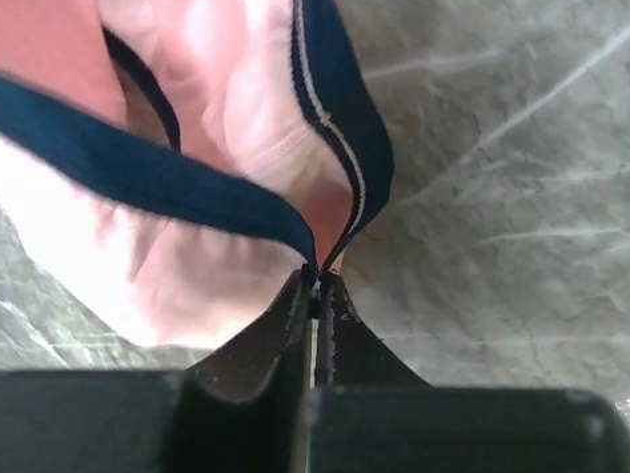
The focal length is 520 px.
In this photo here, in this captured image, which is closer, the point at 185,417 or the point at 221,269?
the point at 185,417

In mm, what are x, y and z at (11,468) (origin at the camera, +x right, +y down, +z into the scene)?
(-18, 14, 32)

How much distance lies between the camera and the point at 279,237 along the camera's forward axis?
143 millimetres

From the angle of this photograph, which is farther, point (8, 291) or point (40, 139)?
point (8, 291)

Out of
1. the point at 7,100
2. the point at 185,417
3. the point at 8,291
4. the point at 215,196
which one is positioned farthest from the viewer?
the point at 8,291

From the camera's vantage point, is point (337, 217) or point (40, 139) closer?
point (40, 139)

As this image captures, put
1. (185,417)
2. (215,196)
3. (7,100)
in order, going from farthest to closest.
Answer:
(215,196), (7,100), (185,417)

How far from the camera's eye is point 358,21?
0.485 feet

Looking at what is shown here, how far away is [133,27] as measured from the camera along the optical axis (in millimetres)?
154

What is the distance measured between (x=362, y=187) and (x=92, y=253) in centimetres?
7.2

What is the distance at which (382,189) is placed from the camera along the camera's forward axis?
0.152 metres

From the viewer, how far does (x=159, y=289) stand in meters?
0.137

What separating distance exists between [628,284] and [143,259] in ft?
0.399

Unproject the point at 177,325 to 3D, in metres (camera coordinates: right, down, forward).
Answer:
(-0.037, 0.024, 0.145)

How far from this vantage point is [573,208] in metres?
0.130

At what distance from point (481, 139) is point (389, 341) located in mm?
68

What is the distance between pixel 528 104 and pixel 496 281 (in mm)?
49

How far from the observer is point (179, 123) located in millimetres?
164

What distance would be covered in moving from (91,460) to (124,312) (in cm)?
11.5

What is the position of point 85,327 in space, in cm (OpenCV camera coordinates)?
(-10.3, 4.1, 24.0)

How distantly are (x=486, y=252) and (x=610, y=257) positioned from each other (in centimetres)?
3.1

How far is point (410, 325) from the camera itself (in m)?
0.159

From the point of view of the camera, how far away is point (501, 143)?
0.445ft
